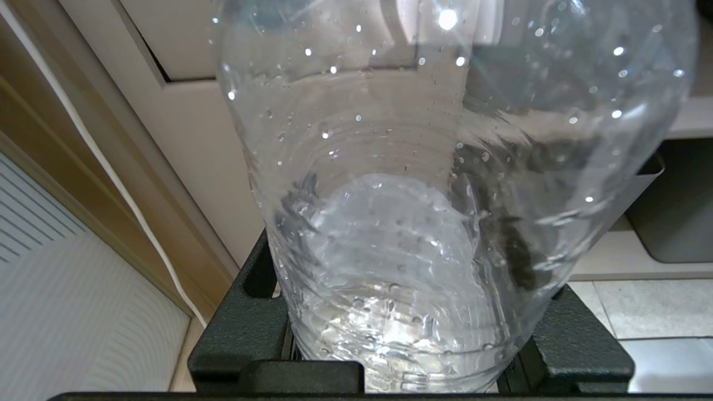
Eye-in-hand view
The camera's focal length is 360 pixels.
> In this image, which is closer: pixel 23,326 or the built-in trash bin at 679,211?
Closer: pixel 23,326
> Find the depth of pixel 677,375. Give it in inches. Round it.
Maybe 27in.
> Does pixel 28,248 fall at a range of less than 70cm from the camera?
yes
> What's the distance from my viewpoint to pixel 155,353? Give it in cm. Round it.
Close to 63cm.
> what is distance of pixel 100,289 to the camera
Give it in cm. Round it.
Estimated at 52cm.
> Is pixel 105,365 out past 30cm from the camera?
yes
